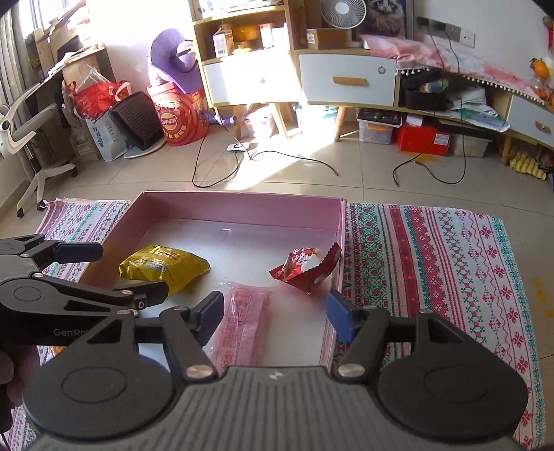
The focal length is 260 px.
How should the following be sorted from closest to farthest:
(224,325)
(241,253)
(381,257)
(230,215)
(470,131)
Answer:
(224,325)
(381,257)
(241,253)
(230,215)
(470,131)

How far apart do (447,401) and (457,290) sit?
0.224 metres

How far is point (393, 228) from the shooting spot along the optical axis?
0.272 meters

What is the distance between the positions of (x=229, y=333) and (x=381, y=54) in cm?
98.4

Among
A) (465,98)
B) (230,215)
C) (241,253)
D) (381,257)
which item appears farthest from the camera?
(465,98)

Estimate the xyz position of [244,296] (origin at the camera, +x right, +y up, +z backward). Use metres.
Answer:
(-0.024, -0.048, -0.202)

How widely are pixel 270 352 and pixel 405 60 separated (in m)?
0.990

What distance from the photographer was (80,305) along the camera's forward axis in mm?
102

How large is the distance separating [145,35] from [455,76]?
1.525m

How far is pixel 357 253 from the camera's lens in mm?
255

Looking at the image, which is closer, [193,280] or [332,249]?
[332,249]

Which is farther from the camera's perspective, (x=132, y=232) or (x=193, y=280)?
(x=132, y=232)

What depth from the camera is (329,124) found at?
103.4 centimetres

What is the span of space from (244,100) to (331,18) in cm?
51.7

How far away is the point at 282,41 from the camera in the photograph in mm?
838

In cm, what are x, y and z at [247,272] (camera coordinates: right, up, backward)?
(-2.7, -3.6, -25.5)

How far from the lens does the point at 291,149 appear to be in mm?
1045

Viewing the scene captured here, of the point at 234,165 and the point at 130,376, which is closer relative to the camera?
the point at 130,376

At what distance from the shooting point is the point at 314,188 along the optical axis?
0.861 metres

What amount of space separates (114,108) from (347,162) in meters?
1.207

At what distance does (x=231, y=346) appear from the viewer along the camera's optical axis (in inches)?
6.85

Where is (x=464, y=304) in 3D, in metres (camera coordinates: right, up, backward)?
(0.185, -0.067, -0.195)

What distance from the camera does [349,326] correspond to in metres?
0.093
